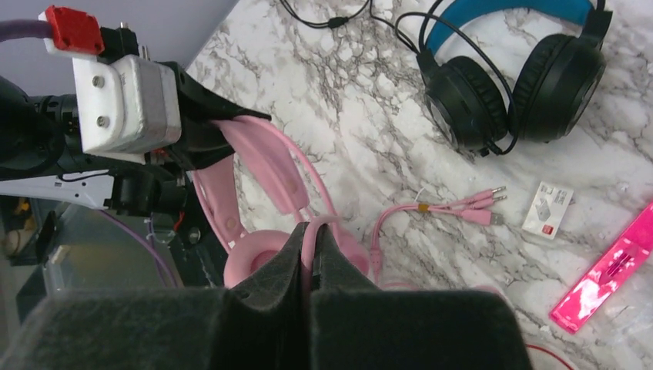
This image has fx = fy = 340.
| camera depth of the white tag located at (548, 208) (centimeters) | 34 |
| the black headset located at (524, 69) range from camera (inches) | 12 |
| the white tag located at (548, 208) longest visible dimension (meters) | 0.06 |
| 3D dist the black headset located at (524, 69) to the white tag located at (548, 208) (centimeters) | 14 |
